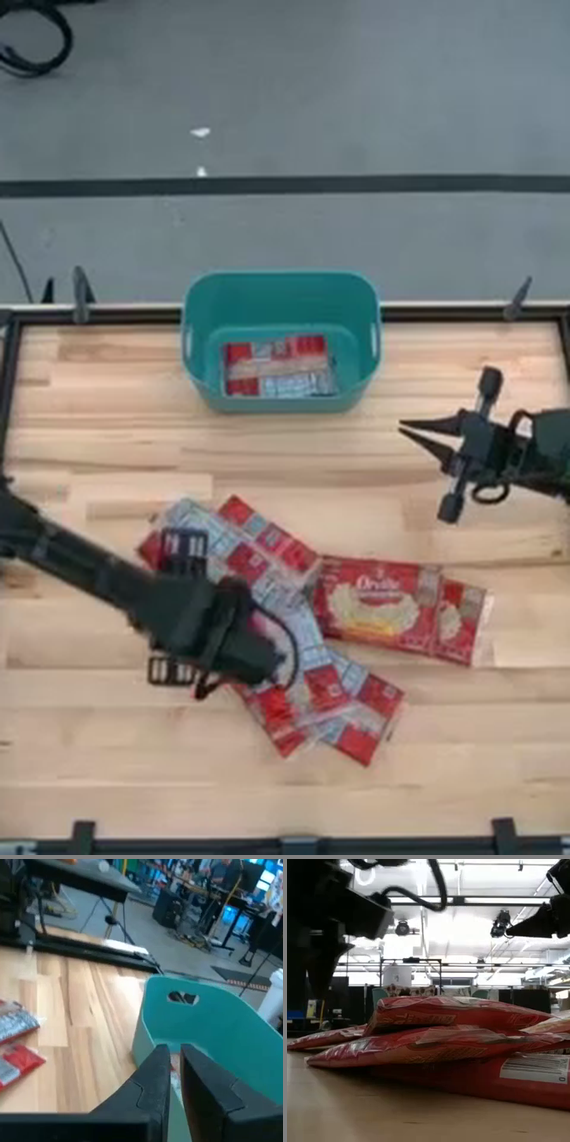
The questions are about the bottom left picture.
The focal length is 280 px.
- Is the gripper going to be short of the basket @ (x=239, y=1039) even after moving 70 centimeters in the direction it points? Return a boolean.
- false
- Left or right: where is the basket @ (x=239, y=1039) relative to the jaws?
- right
